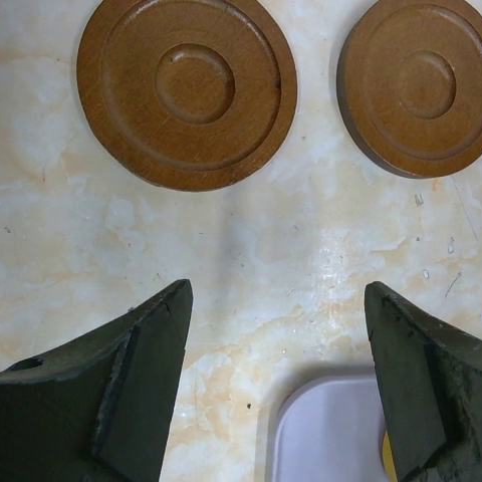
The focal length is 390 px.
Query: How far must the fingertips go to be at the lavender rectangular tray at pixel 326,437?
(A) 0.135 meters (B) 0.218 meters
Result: A
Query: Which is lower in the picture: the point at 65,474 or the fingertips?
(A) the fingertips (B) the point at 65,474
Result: B
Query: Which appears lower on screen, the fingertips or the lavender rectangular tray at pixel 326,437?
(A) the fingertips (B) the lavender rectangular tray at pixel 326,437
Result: B
